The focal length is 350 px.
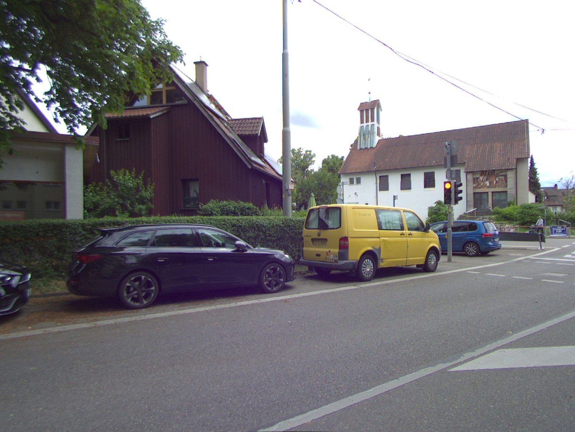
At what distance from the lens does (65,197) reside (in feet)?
40.1

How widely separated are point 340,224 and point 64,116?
6.60m

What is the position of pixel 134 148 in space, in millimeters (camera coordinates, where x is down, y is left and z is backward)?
(-2824, 6715, -15658)

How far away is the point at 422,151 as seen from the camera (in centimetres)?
5109

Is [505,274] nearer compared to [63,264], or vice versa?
[63,264]

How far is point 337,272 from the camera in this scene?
33.8ft

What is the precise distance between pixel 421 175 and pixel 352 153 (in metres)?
12.7

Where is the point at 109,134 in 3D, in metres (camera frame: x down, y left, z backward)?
(-3.46, 7.91, -15.91)

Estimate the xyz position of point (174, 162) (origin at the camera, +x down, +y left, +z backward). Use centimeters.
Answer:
(-241, 532, -1674)

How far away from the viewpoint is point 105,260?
610cm

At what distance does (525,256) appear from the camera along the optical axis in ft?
46.0

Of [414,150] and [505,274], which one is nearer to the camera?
[505,274]

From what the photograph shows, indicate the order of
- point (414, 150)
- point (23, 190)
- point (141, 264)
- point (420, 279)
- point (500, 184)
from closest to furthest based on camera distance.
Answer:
1. point (141, 264)
2. point (420, 279)
3. point (23, 190)
4. point (500, 184)
5. point (414, 150)

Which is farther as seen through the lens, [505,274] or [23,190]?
[23,190]

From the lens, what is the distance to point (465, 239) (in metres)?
16.2

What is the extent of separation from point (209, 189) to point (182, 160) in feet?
6.17

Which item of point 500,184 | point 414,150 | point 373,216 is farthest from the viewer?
point 414,150

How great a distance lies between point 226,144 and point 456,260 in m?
10.7

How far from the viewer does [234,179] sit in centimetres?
1611

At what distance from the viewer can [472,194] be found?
45.0m

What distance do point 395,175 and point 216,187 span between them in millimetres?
40525

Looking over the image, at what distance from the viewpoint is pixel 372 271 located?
10.3 meters

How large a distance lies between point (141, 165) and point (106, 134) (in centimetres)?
220
